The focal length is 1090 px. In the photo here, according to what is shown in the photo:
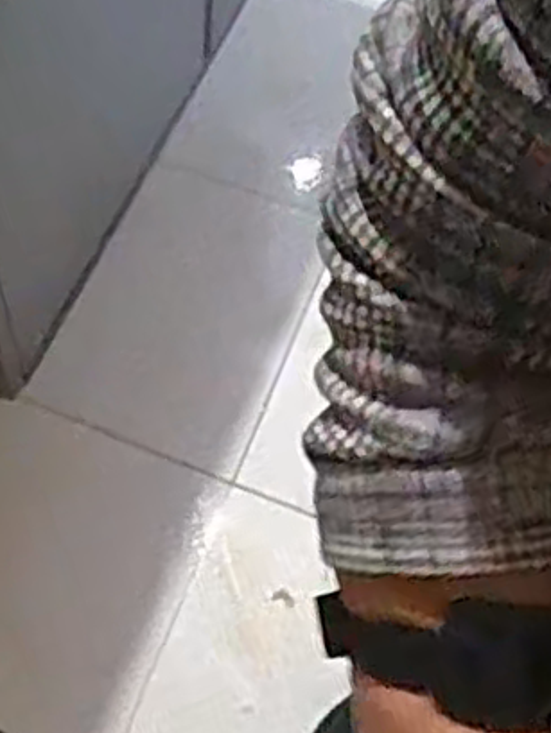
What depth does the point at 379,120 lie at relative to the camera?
0.304 m

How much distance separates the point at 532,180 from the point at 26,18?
2.395 feet

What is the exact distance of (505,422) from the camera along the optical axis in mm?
324

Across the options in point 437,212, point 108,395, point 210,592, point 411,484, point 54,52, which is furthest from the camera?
point 108,395

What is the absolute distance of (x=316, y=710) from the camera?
122.5 centimetres

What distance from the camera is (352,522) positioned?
1.130 feet

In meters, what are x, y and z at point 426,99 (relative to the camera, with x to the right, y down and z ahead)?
(0.039, -0.070, 0.287)

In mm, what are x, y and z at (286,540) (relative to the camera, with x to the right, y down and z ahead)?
(11, 200, 1285)

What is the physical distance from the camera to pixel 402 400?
1.084 feet

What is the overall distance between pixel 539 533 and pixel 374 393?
6.2cm

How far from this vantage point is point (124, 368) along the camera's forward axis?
4.992ft

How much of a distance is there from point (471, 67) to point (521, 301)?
0.242 ft

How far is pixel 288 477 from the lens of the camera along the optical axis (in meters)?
1.310

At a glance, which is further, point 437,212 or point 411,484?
point 411,484

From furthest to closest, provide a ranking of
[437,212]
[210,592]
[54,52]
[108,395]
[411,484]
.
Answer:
1. [108,395]
2. [210,592]
3. [54,52]
4. [411,484]
5. [437,212]

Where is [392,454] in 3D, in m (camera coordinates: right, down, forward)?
(0.034, 0.026, 0.330)

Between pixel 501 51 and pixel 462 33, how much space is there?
0.012m

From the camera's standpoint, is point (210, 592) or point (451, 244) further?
point (210, 592)

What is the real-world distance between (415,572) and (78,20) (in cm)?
75.0

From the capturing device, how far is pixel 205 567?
126.1 centimetres

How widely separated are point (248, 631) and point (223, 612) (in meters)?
0.035

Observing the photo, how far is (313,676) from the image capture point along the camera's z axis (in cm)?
123.3
